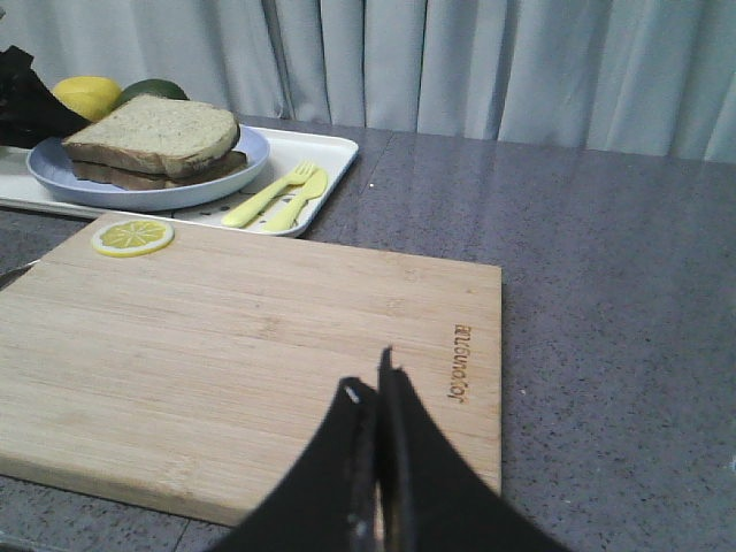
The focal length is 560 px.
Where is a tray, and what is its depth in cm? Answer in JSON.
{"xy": [334, 152], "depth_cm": 67.6}
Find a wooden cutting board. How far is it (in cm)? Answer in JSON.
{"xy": [169, 376], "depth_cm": 31.1}
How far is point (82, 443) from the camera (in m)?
0.271
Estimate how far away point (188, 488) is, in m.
0.252
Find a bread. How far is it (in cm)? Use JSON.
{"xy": [175, 138], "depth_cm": 52.3}
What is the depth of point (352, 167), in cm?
64.9
